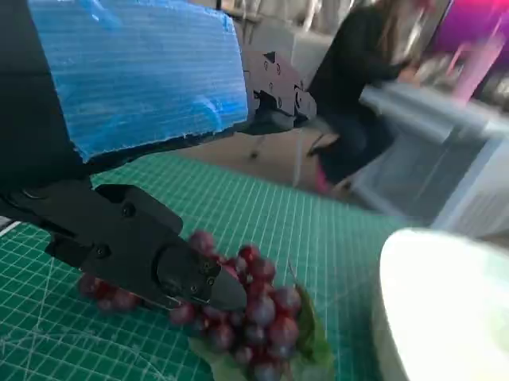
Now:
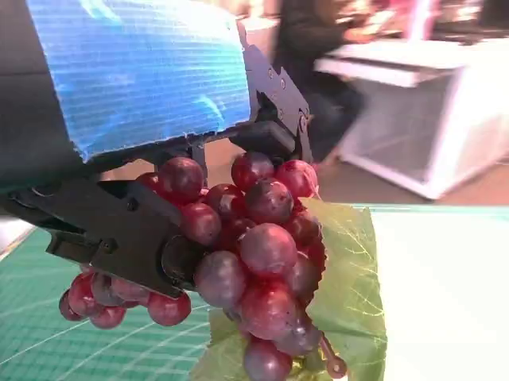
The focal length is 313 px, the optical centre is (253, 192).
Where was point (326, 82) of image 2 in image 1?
[363, 111]
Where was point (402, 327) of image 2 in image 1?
[452, 340]
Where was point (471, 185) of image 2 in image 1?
hidden
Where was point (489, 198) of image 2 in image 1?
hidden
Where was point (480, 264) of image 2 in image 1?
out of view
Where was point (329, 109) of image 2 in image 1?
[356, 134]
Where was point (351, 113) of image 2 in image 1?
[374, 144]
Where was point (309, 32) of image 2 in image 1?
[361, 58]
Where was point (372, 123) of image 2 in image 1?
[388, 160]
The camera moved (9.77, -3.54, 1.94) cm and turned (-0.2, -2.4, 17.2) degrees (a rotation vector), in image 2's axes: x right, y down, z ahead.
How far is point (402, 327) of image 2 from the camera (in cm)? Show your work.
Same point in image 1: (452, 340)
Lens distortion: small
Corrected for the turn = (452, 340) rotated by (0.2, 2.4, -17.2) degrees = (507, 274)
Disparity in x = 507 - 402 = 105 px
Pixels from centre = 507 - 253 = 254 px
Depth = (focal length × move right - pixels from centre × move ahead) / disparity = (313 × 9.77 - 254 × 1.94) / 105 = (3058.01 - 492.76) / 105 = 2565.25 / 105 = 24.4 cm
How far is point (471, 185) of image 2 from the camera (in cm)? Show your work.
Same point in image 1: hidden, so can't triangulate
Depth by eye ≈ 181.0 cm
